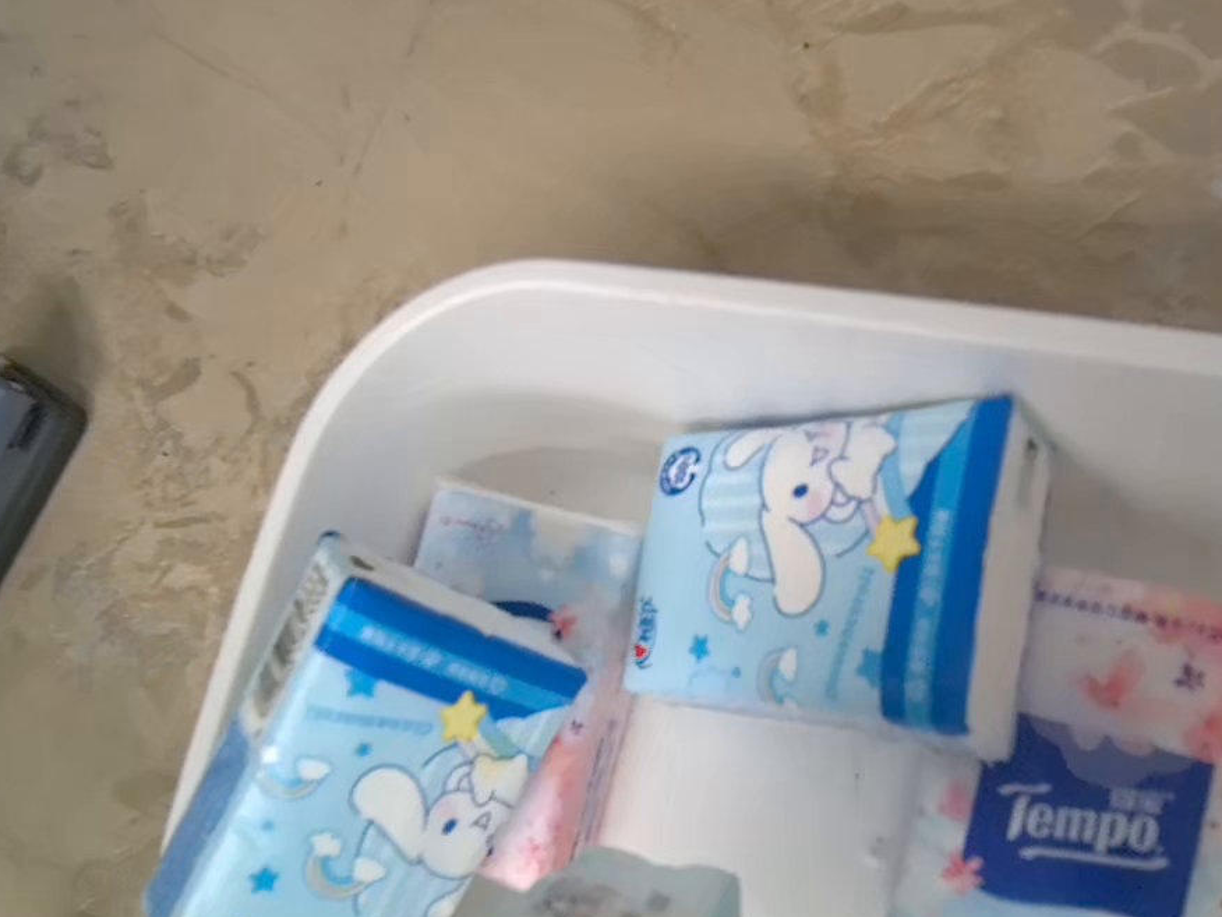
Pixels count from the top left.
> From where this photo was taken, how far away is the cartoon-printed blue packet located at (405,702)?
Maybe 16.2 cm.
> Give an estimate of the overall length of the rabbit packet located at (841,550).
Probably 7.4 cm.
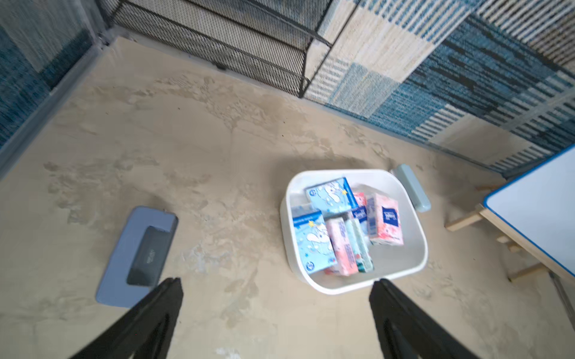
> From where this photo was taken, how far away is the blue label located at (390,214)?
Maybe 34.8 cm.
